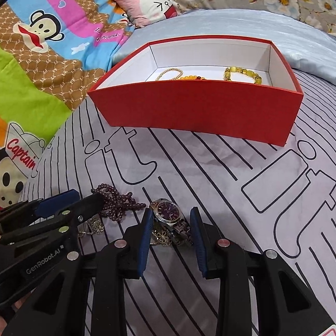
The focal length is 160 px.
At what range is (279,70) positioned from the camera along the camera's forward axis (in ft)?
0.46

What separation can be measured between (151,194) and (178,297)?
0.10 meters

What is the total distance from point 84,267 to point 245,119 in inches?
6.26

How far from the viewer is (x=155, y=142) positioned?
17.8 cm

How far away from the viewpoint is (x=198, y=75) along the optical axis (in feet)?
0.77

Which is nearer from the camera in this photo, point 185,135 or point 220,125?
point 220,125

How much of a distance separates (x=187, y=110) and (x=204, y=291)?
15.8cm

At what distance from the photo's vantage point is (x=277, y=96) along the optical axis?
9.3 cm

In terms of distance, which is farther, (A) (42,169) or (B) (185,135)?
(A) (42,169)

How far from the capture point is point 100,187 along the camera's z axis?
0.531ft

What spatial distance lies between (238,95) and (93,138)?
0.20m

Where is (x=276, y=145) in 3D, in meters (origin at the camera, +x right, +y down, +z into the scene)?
(0.110, -0.024, 0.136)

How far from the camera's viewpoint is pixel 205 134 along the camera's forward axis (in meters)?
0.16

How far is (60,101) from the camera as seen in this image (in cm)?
31.5

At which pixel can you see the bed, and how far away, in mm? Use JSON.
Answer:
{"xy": [222, 181], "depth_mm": 134}

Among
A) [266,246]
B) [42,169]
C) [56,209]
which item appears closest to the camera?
[266,246]

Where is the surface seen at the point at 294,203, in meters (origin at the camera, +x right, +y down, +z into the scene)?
(0.109, 0.029, 0.104)

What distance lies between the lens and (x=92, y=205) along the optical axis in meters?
0.13

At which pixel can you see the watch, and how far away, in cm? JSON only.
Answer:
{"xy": [169, 218], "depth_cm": 11.9}
